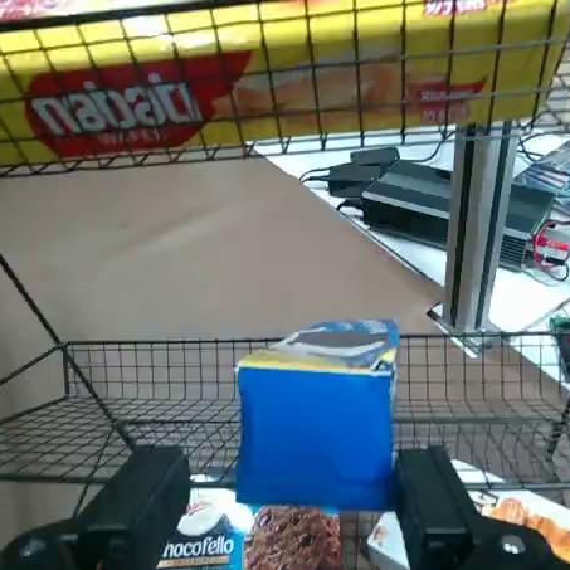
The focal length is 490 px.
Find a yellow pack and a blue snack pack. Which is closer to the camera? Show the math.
Yellow pack: pixel (239, 74), depth ≈ 14.1 cm
Blue snack pack: pixel (317, 390), depth ≈ 17.1 cm
Comparison: 14.1 < 17.1
Answer: yellow pack
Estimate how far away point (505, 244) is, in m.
0.624
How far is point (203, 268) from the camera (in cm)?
71.6
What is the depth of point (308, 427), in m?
0.171
